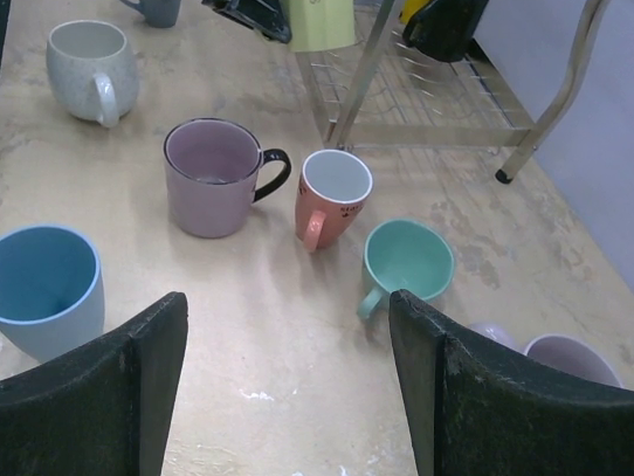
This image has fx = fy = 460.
If you rotated the image a full 360 degrees, which side of the lavender cup seen at (214, 157) would the pale mug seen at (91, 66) be on, right or left?
=> left
Does nudging the black handle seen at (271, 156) on its right side, as the camera sees it, move it closer or farther, relative to the pale mug?
=> closer
From the camera's view, which side of the black handle faces away from the blue cup seen at (34, 282), left or right, so a sideways reach there won't hit the blue cup seen at (34, 282)?
=> right
Splitting the picture with one vertical line so the blue cup seen at (34, 282) and the lavender cup seen at (214, 157) land on different sides, which side gets the blue cup seen at (34, 282): left or right?
=> left
